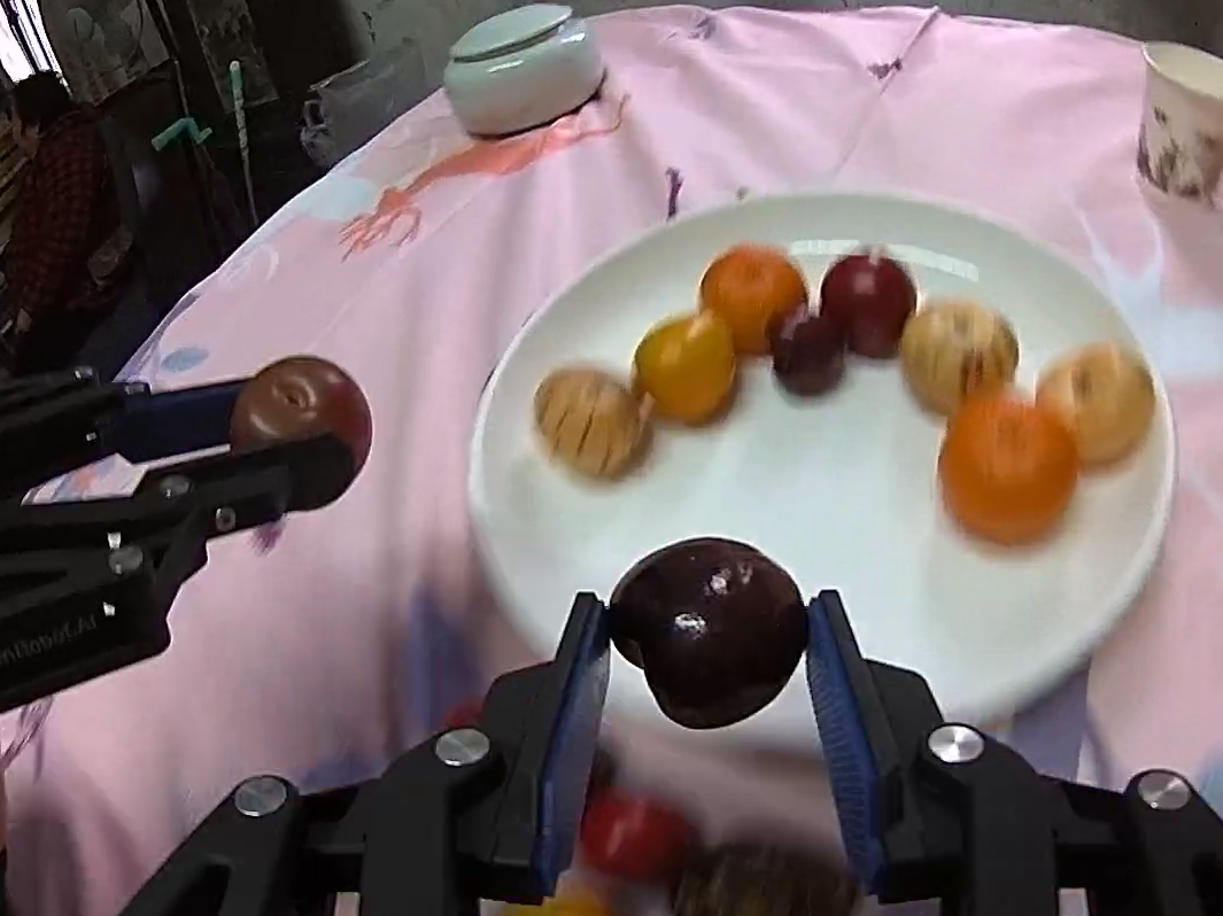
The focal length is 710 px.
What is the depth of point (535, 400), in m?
0.255
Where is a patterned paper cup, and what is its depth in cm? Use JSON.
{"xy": [1193, 127], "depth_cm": 28.6}
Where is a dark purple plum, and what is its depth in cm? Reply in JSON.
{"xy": [711, 633], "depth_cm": 10.7}
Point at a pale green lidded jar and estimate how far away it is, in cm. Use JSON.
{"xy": [524, 64], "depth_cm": 48.5}
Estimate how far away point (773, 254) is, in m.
0.281
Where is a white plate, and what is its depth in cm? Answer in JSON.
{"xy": [791, 512], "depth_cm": 24.4}
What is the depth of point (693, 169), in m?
0.416
